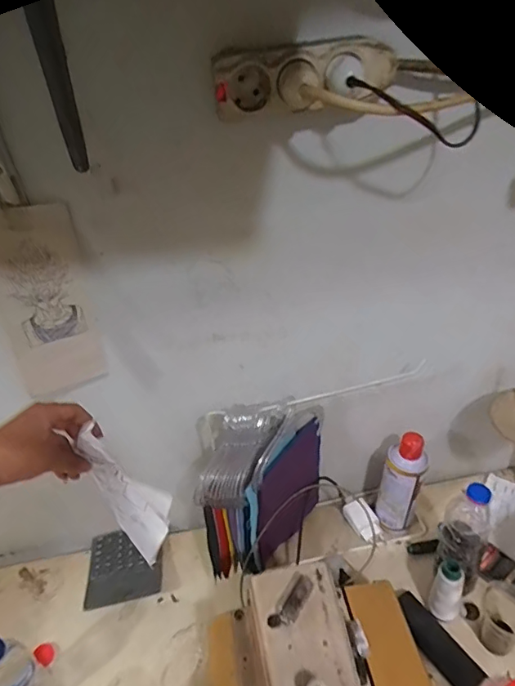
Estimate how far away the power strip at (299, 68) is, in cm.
44.5
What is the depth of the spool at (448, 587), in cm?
70.8
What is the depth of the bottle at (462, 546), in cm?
72.7
